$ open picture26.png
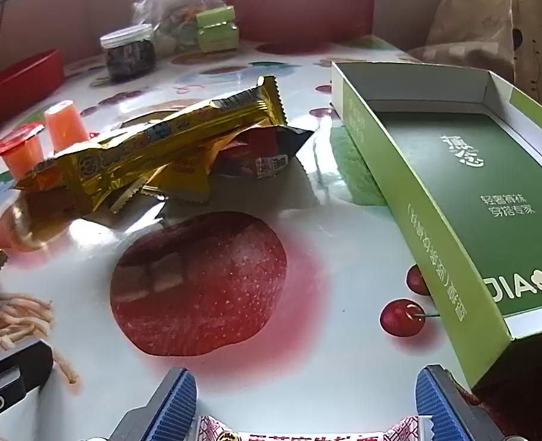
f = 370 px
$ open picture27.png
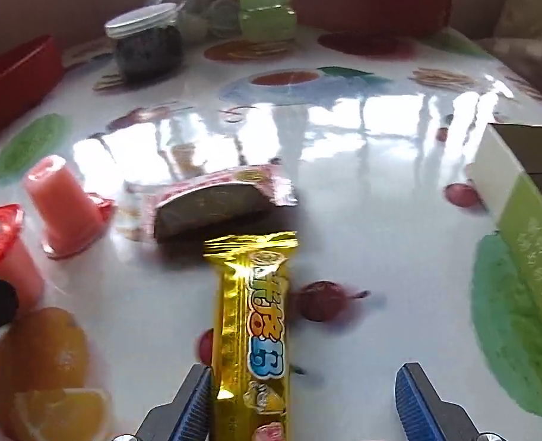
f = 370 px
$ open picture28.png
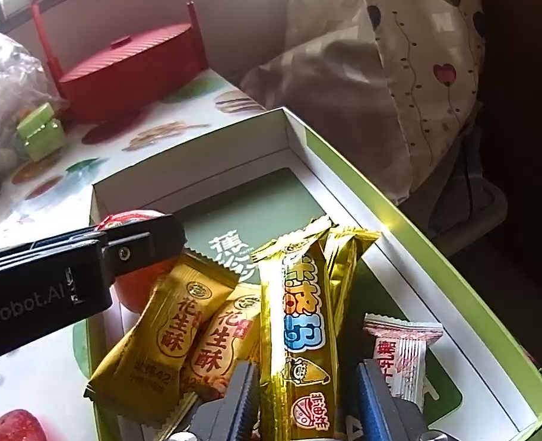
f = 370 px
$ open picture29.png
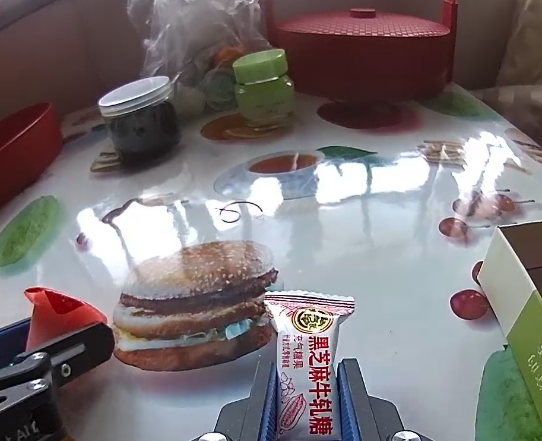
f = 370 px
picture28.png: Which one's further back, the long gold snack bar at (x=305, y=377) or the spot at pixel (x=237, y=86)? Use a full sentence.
Of the long gold snack bar at (x=305, y=377) and the spot at pixel (x=237, y=86), the more remote from the camera is the spot at pixel (x=237, y=86).
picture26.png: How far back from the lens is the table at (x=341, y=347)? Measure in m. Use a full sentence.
Relative to the camera, the table at (x=341, y=347) sits at a depth of 0.127 m.
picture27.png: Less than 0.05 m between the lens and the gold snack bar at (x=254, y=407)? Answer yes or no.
no
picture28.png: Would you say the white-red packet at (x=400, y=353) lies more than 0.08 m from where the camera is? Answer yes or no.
yes
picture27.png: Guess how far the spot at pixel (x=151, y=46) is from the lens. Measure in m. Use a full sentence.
By my estimate, the spot at pixel (x=151, y=46) is 0.305 m from the camera.
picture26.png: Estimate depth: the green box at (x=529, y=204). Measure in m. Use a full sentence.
The green box at (x=529, y=204) appears at a camera distance of 0.177 m.
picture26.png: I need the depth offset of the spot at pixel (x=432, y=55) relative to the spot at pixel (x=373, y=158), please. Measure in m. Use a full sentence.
The camera's distance to the spot at pixel (x=432, y=55) is greater than its distance to the spot at pixel (x=373, y=158) by 0.425 m.
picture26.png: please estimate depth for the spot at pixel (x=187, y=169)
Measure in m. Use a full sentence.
From the lens, the spot at pixel (x=187, y=169) is about 0.197 m away.
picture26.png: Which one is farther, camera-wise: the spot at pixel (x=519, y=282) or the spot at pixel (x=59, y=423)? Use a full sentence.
Given the spot at pixel (x=519, y=282) and the spot at pixel (x=59, y=423), the farther one from the lens is the spot at pixel (x=519, y=282).
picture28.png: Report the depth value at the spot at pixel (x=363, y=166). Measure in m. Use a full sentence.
Looking through the camera, the spot at pixel (x=363, y=166) is about 0.595 m away.
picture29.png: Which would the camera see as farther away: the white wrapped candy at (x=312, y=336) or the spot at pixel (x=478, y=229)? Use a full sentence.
Comparing the white wrapped candy at (x=312, y=336) with the spot at pixel (x=478, y=229), the object at greater depth is the spot at pixel (x=478, y=229).
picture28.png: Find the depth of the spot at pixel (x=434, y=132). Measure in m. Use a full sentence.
By my estimate, the spot at pixel (x=434, y=132) is 0.532 m from the camera.
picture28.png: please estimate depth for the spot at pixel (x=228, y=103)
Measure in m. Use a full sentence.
The estimated depth of the spot at pixel (x=228, y=103) from the camera is 0.380 m.
